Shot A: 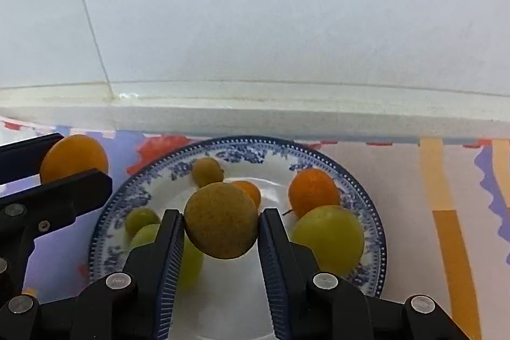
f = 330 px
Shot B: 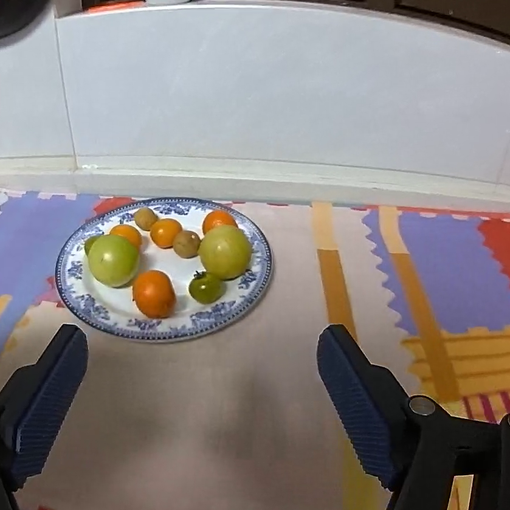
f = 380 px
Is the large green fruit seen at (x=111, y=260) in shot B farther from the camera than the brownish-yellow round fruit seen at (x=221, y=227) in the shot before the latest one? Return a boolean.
True
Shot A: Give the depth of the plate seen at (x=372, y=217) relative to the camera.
Roughly 22.5 centimetres.
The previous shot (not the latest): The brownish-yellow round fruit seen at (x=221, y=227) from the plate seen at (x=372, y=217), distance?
Roughly 16.7 centimetres.
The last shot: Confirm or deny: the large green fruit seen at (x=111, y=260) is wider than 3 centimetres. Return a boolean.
True
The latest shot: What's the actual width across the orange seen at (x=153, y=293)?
Roughly 3.5 centimetres.
